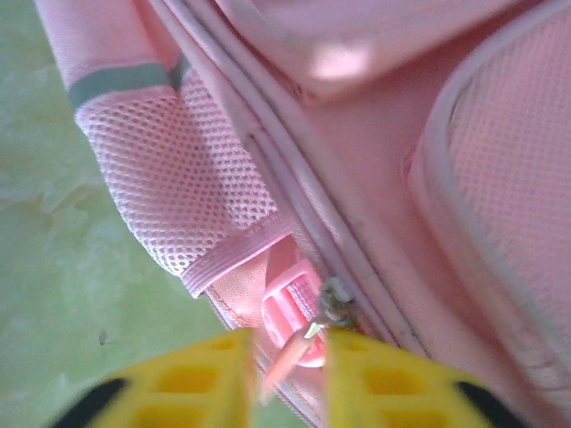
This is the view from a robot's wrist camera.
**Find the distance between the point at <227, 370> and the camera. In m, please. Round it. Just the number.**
0.07

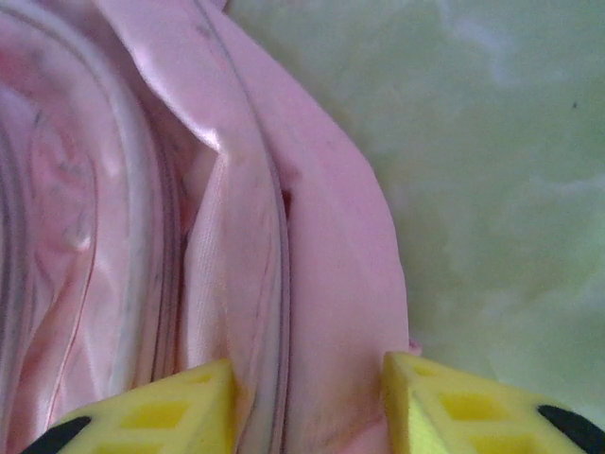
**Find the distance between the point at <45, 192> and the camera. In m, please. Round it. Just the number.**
0.11

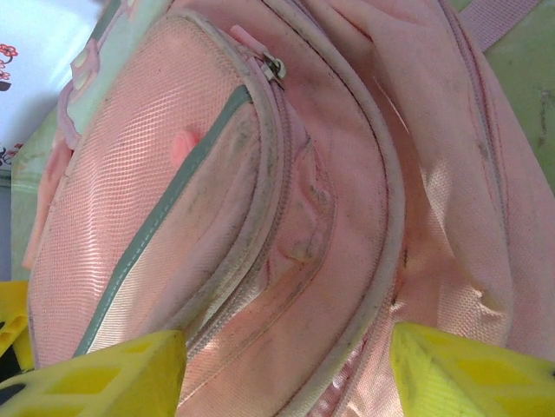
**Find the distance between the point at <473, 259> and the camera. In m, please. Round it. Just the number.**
0.09

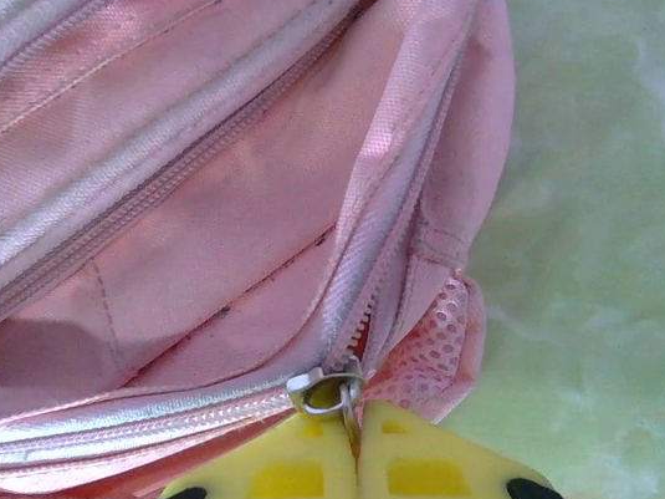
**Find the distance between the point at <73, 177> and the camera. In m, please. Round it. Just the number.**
0.14

